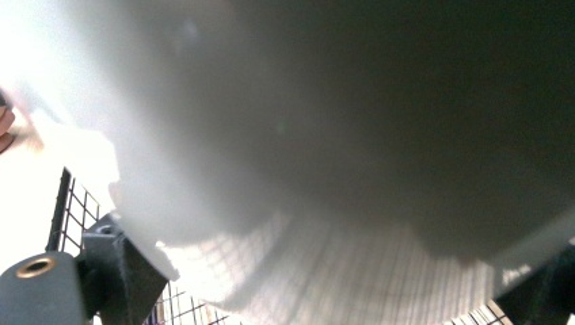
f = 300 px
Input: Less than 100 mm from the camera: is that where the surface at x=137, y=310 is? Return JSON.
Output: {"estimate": true}
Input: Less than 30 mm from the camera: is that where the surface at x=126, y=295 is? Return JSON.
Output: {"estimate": false}
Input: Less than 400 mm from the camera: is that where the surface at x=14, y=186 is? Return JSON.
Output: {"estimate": true}
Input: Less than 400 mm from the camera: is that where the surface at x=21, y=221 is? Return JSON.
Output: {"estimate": true}
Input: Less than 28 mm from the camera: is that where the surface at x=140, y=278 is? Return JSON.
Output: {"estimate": false}
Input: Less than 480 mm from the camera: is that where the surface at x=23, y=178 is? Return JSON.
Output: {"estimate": true}
